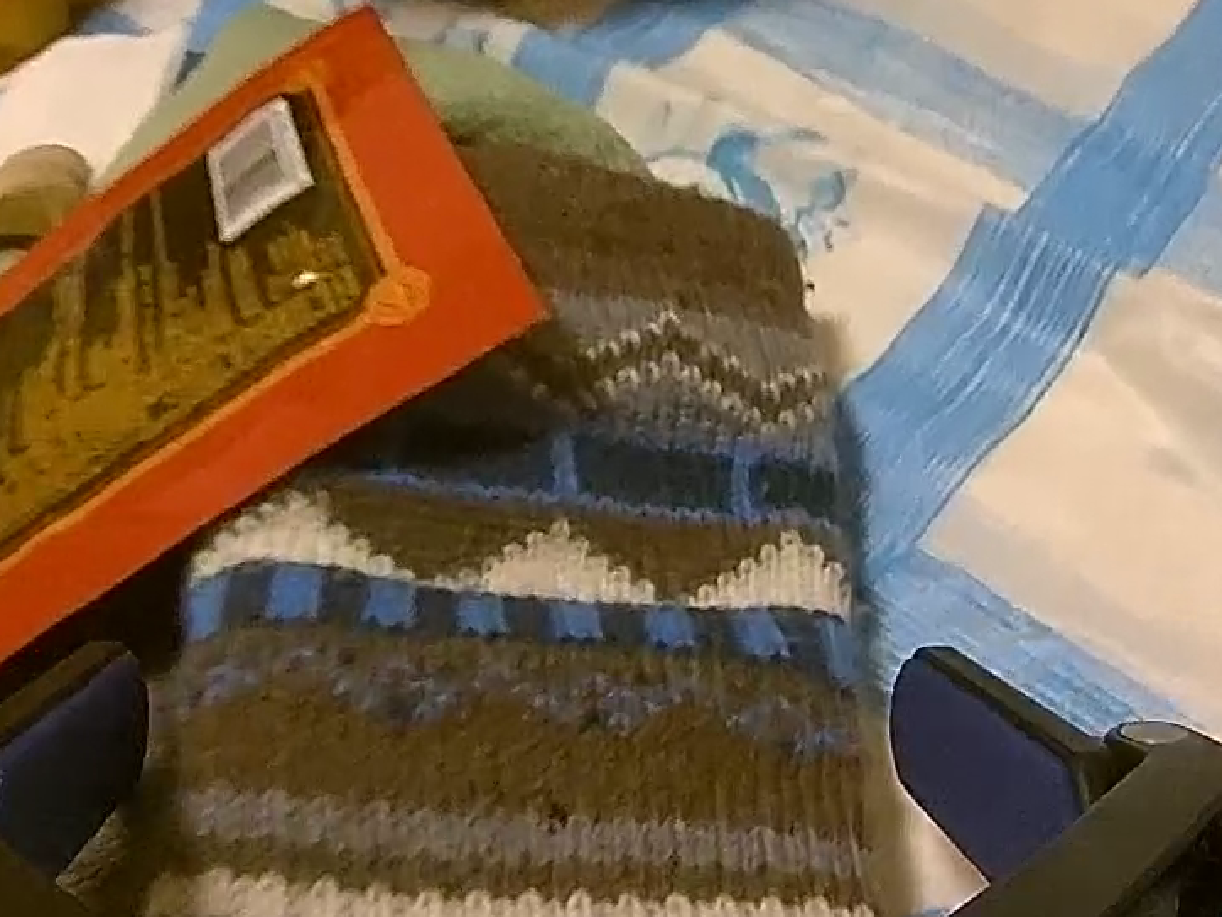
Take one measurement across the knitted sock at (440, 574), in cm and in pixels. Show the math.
Physical size: about 9.4 cm
Opposite edges: (189, 566), (848, 587)
Apparent size = sqrt((848 - 189)^2 + (587 - 566)^2) = 659 px
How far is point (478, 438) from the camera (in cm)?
18.1
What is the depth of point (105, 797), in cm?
12.9
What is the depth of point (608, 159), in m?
0.219
